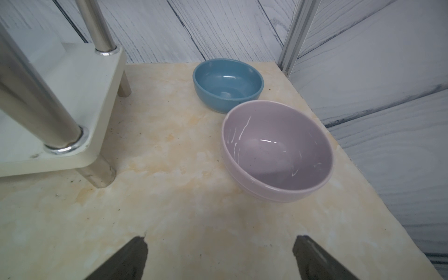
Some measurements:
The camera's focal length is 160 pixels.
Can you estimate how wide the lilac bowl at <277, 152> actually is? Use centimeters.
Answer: About 11.1cm.
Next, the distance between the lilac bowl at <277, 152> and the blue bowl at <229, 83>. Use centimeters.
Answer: roughly 15.8cm
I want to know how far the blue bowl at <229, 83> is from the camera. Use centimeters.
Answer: It's roughly 29.0cm from the lens.
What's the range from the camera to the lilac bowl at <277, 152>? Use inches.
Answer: 7.9in from the camera.
